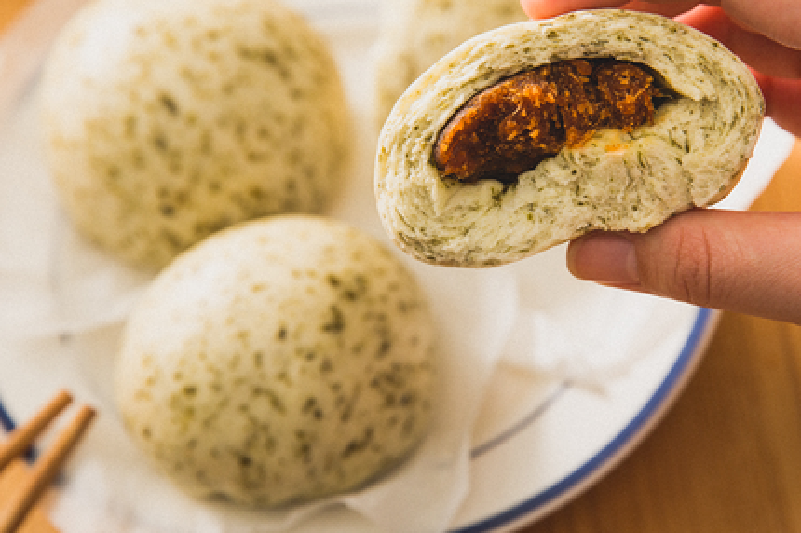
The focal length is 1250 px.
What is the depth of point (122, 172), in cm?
37.4
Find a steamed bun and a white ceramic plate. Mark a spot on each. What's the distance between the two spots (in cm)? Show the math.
Steamed bun: at (280, 364), depth ≈ 33.7 cm
White ceramic plate: at (518, 405), depth ≈ 36.9 cm
Offset across the image ≈ 6.9 cm
Depth offset = 36.9 − 33.7 = 3.2 cm
Distance = √(offset across the image² + depth offset²) = √(6.9² + 3.2²) = 7.6 cm
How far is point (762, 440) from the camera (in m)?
0.369
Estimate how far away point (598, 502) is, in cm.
36.5
